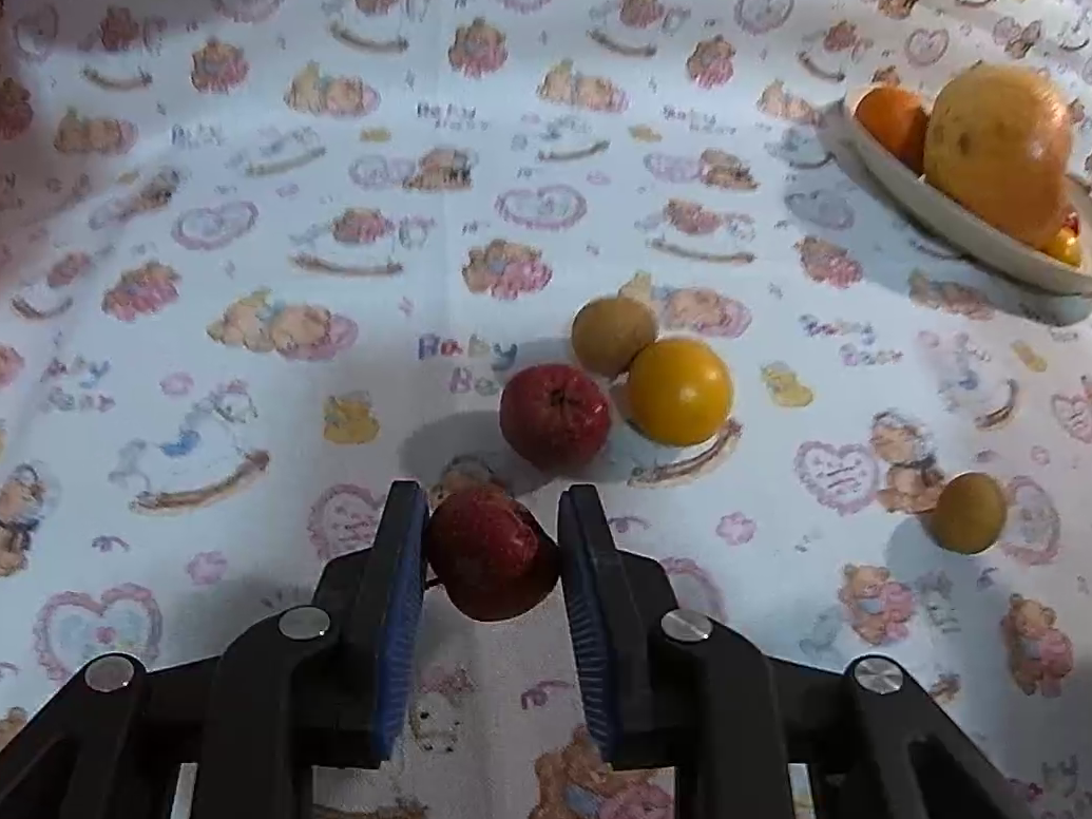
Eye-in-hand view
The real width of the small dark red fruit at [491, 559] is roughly 2.0 cm.
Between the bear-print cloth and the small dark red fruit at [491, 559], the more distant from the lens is the bear-print cloth.
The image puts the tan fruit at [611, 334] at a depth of 17.6 cm.
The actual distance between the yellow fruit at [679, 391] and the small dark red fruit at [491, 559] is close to 7.3 cm.
